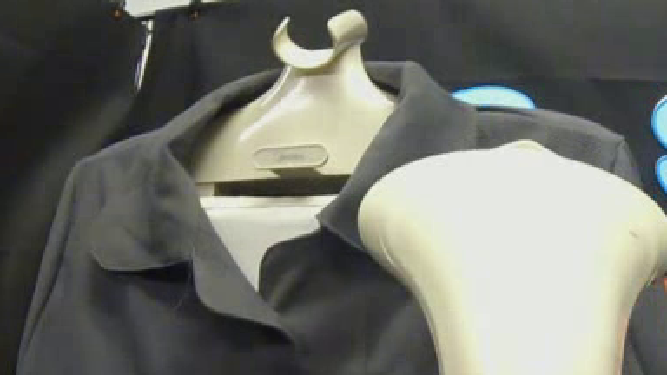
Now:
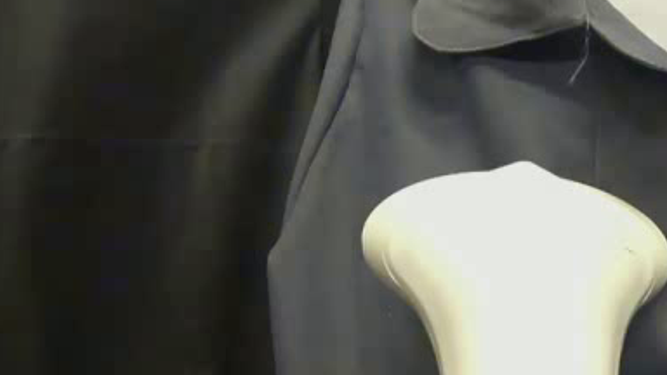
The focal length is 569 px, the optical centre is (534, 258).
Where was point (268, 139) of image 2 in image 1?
hidden
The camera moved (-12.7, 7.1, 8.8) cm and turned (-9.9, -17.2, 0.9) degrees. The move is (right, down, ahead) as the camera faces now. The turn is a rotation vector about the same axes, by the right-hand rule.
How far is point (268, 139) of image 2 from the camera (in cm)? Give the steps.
Same point in image 1: hidden, so can't triangulate
Depth by eye ≈ 90.8 cm
